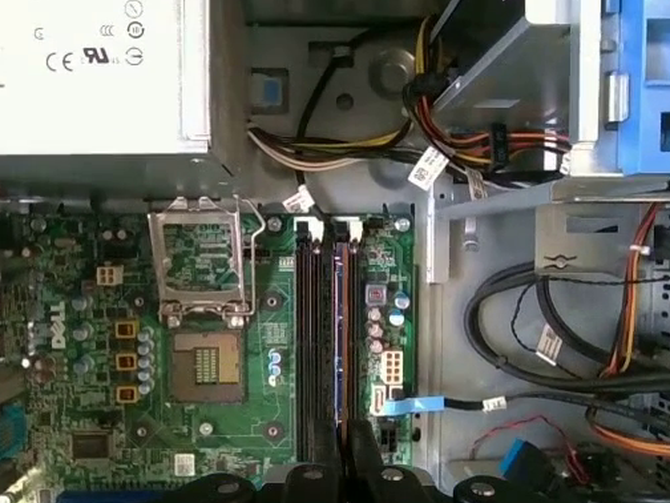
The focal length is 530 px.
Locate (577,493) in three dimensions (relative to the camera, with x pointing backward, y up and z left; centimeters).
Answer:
(-25.6, -11.8, -11.8)

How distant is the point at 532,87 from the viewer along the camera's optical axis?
0.726ft

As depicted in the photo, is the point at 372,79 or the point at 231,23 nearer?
the point at 231,23

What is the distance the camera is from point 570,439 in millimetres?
321

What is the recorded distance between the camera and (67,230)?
0.287m

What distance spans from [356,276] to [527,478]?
0.136 meters

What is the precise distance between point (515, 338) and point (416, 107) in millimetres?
155

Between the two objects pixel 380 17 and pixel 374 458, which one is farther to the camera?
pixel 380 17

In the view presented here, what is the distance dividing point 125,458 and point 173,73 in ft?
0.765

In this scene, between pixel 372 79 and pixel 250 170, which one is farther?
pixel 372 79

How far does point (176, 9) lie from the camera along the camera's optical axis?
15.2cm

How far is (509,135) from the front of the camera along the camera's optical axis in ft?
0.941

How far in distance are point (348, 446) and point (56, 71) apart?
135 mm

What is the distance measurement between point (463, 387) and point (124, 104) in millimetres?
253

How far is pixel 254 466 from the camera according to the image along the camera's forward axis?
298mm

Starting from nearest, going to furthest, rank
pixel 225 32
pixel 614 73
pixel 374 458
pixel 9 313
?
pixel 374 458, pixel 614 73, pixel 225 32, pixel 9 313

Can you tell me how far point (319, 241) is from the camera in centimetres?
28.9

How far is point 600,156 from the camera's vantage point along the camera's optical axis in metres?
0.159

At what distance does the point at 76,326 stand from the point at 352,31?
0.753 ft

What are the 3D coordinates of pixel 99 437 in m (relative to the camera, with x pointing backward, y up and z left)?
(-0.289, -0.106, 0.135)

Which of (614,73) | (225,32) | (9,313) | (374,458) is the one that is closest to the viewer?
(374,458)

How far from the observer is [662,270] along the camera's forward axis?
32.1 centimetres

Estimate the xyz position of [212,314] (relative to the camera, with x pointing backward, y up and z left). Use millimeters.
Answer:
(-293, -36, 70)
